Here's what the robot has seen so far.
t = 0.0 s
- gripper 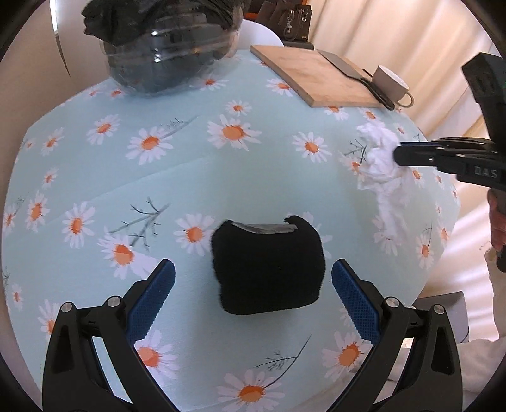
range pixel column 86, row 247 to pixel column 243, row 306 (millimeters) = 168
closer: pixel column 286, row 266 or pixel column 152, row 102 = pixel column 286, row 266
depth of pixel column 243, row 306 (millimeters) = 120
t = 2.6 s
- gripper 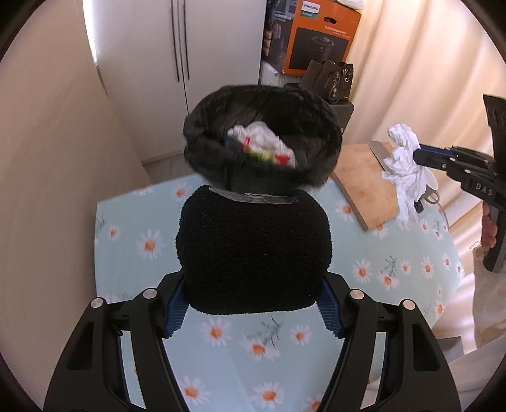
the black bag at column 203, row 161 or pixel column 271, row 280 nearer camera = pixel column 271, row 280
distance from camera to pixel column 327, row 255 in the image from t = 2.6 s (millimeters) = 92
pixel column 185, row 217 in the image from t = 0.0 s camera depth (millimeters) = 175
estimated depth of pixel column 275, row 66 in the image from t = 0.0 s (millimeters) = 311
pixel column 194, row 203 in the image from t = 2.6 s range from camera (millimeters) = 91
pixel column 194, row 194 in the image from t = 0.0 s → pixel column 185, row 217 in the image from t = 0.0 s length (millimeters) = 27
